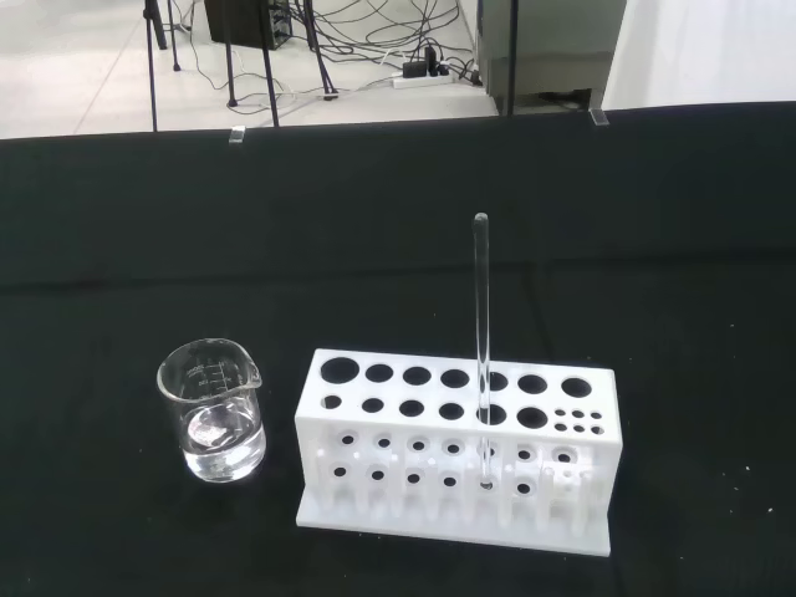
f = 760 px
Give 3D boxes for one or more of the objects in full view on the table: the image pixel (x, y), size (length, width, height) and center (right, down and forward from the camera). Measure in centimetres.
- white test tube rack: [394, 444]; [22.4, 9.7, 8.9]; [4.3, 11.3, 56.8] cm
- glass beaker: [209, 386]; [6.8, 6.7, 9.7]; [-14.2, 9.0, 59.8] cm

